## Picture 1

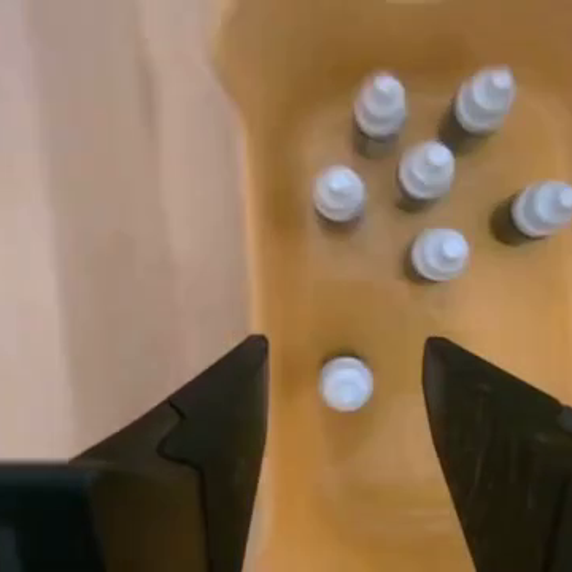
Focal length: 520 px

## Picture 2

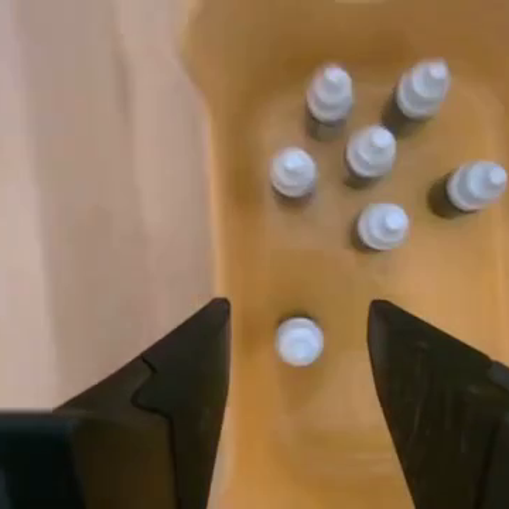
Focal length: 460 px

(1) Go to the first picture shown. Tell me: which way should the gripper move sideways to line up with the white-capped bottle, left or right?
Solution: Right.
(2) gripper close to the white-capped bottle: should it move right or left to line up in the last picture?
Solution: Right.
